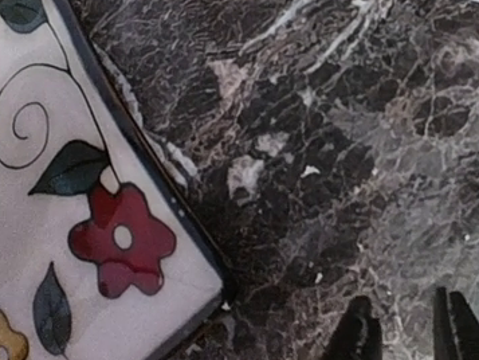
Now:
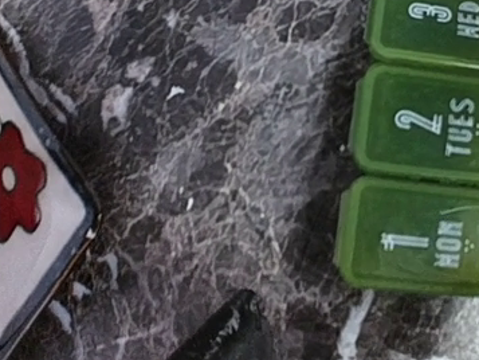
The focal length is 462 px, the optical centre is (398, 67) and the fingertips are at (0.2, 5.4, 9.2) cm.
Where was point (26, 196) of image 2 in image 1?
[145, 259]
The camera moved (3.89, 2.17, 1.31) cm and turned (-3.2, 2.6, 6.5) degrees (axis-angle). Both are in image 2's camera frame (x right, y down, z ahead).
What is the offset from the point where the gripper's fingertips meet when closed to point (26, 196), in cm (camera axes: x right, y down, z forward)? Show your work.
Same point in image 1: (145, 259)
Lens distortion: too large to triangulate
Estimated depth ~ 10.7 cm
Right of the camera ~ -11.6 cm
Down from the camera ~ 4.0 cm
Offset = (right, down, depth) - fingertips = (-11.6, 4.0, 10.7) - (0.2, 5.4, 9.2) = (-11.8, -1.4, 1.5) cm
Would the fingertips close on that exact spot? no
